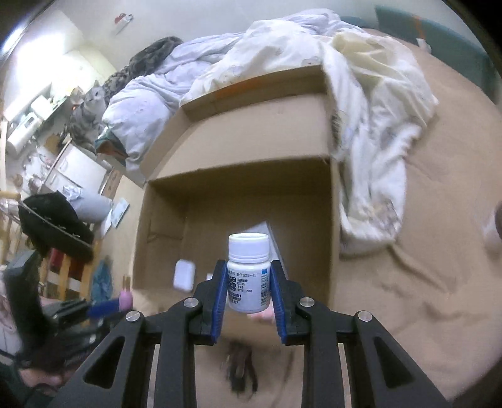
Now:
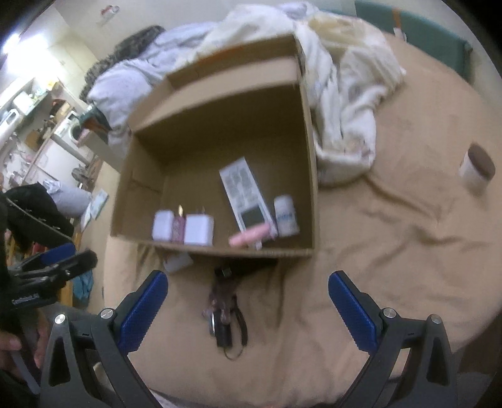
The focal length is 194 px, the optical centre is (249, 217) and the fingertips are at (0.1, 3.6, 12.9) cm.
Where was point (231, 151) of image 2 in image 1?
[253, 205]
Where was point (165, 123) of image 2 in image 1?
[181, 178]
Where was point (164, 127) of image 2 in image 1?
[181, 180]
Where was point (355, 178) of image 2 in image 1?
[378, 249]
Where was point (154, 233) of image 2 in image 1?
[175, 282]
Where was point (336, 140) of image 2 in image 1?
[363, 205]
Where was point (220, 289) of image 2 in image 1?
[237, 348]
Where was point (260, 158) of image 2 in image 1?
[282, 221]
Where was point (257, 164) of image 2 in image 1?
[279, 228]
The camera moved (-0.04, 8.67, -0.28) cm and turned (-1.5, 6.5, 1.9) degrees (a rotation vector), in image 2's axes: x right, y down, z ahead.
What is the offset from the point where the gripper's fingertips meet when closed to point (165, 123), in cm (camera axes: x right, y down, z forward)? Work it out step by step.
Match in image 1: (181, 178)
Lens distortion: too large to triangulate
Depth by eye ≈ 25.4 cm
Right of the camera ≈ -13.2 cm
Down from the camera ≈ -14.7 cm
From the fingertips = (right, down, depth) - fingertips = (-13.2, -14.7, 25.4) - (0.1, 3.6, 12.9) = (-13.3, -18.3, 12.5) cm
If I closed now, would that point be between the fingertips? no
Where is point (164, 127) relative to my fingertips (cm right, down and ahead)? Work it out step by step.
Match in image 1: (181, 180)
Lens distortion: too large to triangulate
Depth by eye ≈ 26.4 cm
Right of the camera ≈ -13.6 cm
Down from the camera ≈ -14.5 cm
From the fingertips = (right, down, depth) - fingertips = (-13.6, -14.5, 26.4) - (0.1, 3.6, 12.9) = (-13.7, -18.1, 13.5) cm
If I closed now, would that point be between the fingertips? no
